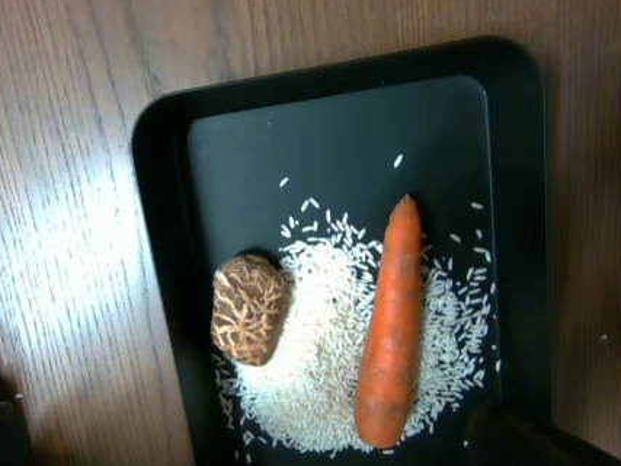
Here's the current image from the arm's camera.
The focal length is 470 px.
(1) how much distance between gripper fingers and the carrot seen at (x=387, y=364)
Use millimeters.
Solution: Roughly 174 mm.
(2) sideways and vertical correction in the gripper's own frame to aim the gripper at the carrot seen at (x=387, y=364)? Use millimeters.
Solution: Right: 75 mm / down: 89 mm.
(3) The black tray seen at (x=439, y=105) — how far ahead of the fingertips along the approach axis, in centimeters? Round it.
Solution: Roughly 18 cm.
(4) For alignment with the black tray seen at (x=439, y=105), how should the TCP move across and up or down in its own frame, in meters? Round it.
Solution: Right: 0.10 m / up: 0.04 m.
